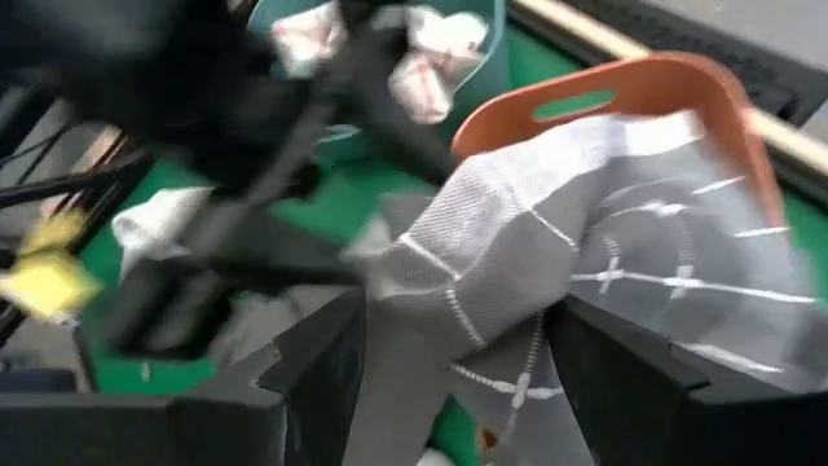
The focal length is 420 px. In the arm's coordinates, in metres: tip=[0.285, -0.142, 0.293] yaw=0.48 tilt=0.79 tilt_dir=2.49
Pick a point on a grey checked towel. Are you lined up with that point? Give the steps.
Grey checked towel: pixel (602, 212)
Where the gripper would land, going straight down: (459, 306)
Error right in the picture: about 0.038 m
Error up in the picture: about 0.024 m
Picture right, in the arm's axes = (cos(yaw), sin(yaw)) = (cos(0.48), sin(0.48)) = (0.887, 0.462)
Picture up, in the arm's axes = (-sin(yaw), cos(yaw)) = (-0.462, 0.887)
Move = error right * picture right + error up * picture up = 0.038 * (0.887, 0.462) + 0.024 * (-0.462, 0.887) = (0.023, 0.039) m
New position = tip + move = (0.285, -0.142) + (0.023, 0.039) = (0.308, -0.103) m
Distance to move = sqrt(0.023^2 + 0.039^2) = 0.045 m
Lined up (within 0.02 m)? 0.045 >= 0.02, so no
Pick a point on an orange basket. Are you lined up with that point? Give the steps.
Orange basket: pixel (665, 83)
Where the gripper would land, going straight down: (459, 306)
Error right in the picture: about 0.100 m
Error up in the picture: about 0.185 m
Picture right, in the arm's axes = (cos(yaw), sin(yaw)) = (cos(0.48), sin(0.48)) = (0.887, 0.462)
Picture up, in the arm's axes = (-sin(yaw), cos(yaw)) = (-0.462, 0.887)
Move = error right * picture right + error up * picture up = 0.100 * (0.887, 0.462) + 0.185 * (-0.462, 0.887) = (0.003, 0.210) m
New position = tip + move = (0.285, -0.142) + (0.003, 0.210) = (0.288, 0.068) m
Distance to move = sqrt(0.003^2 + 0.210^2) = 0.210 m
Lined up (within 0.02 m)? 0.210 >= 0.02, so no
